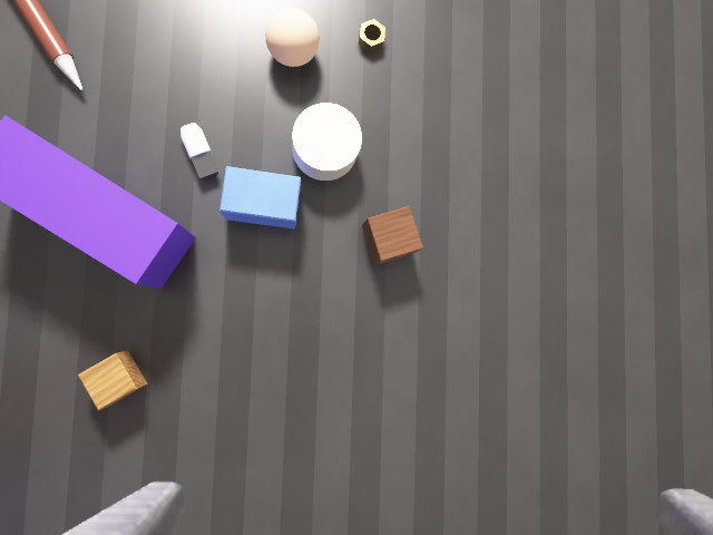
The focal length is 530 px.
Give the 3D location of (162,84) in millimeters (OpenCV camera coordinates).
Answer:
(-146, -137, 395)

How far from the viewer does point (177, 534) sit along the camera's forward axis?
1.210 feet

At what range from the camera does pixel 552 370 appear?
0.412 m

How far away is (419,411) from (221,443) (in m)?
0.147

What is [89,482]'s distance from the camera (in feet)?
1.197

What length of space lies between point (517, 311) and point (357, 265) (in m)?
0.131

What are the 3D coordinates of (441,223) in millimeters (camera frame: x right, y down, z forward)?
(67, -34, 412)

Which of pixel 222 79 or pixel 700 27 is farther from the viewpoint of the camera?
pixel 700 27

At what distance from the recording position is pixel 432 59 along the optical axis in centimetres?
42.3

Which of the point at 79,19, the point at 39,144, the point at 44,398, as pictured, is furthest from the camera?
the point at 79,19

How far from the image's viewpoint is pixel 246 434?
1.247 feet

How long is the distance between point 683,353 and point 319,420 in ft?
0.977

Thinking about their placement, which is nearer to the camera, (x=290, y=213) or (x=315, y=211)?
(x=290, y=213)

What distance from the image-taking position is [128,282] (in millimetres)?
380

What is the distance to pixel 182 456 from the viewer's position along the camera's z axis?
14.71 inches

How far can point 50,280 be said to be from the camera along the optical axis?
37.3 cm

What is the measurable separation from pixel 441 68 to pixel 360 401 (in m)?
0.269

